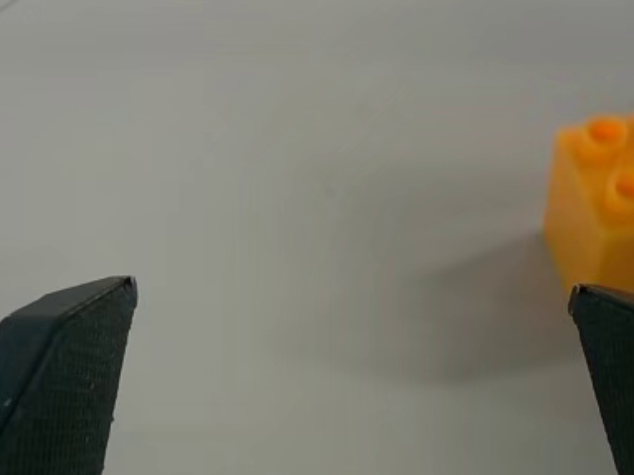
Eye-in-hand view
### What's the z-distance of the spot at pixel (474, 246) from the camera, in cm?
It's about 18.6 cm away.

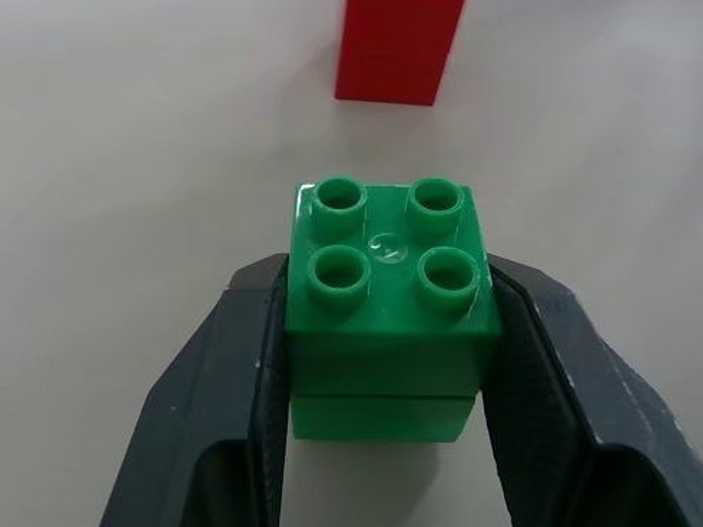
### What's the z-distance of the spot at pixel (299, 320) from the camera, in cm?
It's about 7.8 cm away.

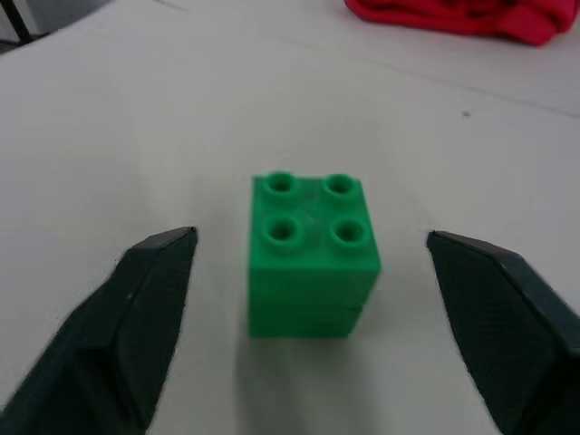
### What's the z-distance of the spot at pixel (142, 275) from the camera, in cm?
It's about 6.6 cm away.

